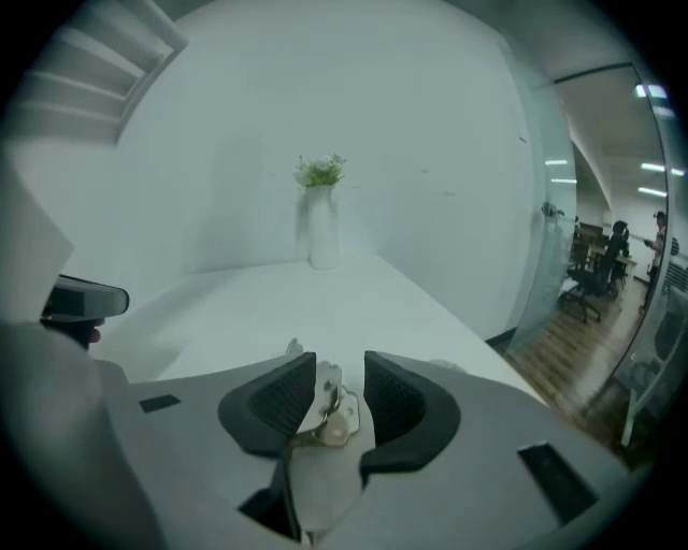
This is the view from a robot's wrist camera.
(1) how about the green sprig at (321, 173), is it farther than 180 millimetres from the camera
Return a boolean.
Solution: True
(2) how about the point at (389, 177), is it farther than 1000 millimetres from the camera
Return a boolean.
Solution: False
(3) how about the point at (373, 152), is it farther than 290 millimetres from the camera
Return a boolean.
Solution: True
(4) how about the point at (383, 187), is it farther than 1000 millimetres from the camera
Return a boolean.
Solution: False
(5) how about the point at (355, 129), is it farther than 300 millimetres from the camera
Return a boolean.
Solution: True
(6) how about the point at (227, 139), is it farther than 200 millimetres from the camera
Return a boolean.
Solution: True
